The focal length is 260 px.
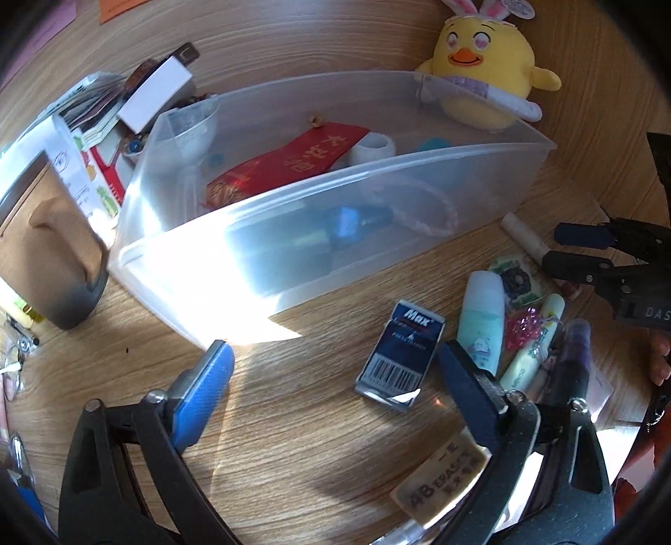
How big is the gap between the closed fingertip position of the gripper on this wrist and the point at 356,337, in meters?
0.011

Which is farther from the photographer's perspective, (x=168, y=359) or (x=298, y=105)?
(x=298, y=105)

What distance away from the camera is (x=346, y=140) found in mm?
180

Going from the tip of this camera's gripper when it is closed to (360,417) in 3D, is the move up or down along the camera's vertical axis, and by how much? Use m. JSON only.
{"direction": "down", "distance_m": 0.031}

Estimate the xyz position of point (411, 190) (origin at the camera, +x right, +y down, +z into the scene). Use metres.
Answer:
(0.030, -0.033, 0.098)

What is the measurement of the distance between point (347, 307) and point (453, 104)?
8.54 inches

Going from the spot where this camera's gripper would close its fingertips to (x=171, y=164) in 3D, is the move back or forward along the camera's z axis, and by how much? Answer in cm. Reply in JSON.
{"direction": "forward", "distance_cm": 1.9}

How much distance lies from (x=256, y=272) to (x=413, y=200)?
0.236ft

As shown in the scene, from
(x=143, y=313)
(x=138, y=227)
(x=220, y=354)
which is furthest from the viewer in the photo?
(x=143, y=313)

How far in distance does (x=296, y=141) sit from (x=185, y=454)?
22.6 centimetres

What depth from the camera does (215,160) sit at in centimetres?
19.5

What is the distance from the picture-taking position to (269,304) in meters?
0.122

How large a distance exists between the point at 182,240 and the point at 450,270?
14.2 centimetres

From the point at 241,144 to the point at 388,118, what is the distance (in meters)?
0.151

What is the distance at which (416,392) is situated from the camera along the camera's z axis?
0.336ft

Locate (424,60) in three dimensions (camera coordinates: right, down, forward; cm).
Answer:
(13.7, -32.7, 28.2)

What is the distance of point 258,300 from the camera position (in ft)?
0.375

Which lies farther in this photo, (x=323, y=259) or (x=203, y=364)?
(x=323, y=259)

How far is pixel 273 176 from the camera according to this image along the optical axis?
0.505 feet

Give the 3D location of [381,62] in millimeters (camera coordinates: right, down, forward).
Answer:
(63, -294, 271)

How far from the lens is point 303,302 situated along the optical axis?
13.6 cm

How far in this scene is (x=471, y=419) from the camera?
0.073m

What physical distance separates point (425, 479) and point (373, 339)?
7.3cm

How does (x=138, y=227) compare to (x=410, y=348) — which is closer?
(x=138, y=227)

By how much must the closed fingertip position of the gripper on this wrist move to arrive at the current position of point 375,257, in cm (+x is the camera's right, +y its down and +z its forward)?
(2.0, -4.2, 0.2)

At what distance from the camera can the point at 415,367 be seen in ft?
0.357

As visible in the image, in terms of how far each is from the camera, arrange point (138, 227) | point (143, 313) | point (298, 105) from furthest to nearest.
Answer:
1. point (298, 105)
2. point (143, 313)
3. point (138, 227)
